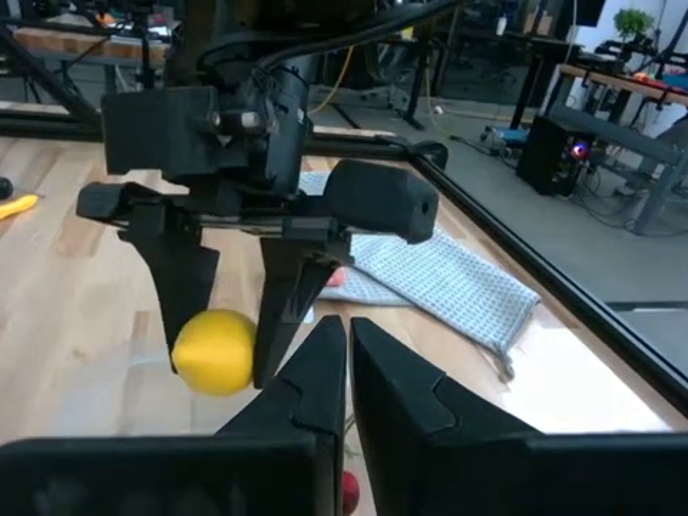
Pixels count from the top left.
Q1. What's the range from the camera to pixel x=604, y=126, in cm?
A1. 352.1 centimetres

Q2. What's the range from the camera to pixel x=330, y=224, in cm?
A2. 20.2 centimetres

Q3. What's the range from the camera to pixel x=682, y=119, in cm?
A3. 324.2 centimetres

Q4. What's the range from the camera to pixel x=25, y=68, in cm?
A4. 62.4 centimetres

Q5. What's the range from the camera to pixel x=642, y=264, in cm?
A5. 284.7 centimetres

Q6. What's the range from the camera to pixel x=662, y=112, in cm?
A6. 343.3 centimetres

